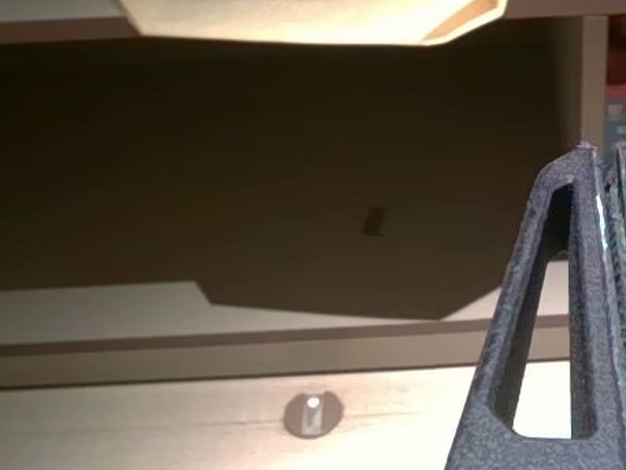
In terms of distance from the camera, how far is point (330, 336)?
92.6cm

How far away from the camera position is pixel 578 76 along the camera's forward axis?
2.234ft

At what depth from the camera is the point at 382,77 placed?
1218mm

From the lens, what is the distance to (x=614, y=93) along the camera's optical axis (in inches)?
31.98

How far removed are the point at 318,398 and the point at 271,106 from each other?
43.2cm

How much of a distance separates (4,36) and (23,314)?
1.237 ft

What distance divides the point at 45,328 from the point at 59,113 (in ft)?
1.279

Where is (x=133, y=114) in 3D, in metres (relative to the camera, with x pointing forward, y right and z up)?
(1.254, -0.226, 0.160)

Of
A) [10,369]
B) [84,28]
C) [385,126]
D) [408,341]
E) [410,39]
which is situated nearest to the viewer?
[410,39]

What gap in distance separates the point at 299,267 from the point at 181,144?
286mm

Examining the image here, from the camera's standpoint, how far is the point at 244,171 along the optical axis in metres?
1.123

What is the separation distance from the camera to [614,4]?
63.3 cm

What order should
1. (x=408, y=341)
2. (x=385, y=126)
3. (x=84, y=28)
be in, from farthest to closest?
(x=385, y=126)
(x=408, y=341)
(x=84, y=28)

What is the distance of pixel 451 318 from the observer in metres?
0.893

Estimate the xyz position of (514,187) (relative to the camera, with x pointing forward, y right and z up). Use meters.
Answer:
(1.002, 0.229, 0.056)

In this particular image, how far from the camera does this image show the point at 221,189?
43.51 inches

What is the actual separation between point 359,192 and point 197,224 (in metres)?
0.184

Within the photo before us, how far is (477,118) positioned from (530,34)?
0.509 feet

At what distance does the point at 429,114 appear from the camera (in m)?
1.138

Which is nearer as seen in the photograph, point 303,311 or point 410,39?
point 410,39

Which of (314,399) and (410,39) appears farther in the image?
(314,399)

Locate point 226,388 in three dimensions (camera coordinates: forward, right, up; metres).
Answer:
(0.986, -0.084, -0.159)
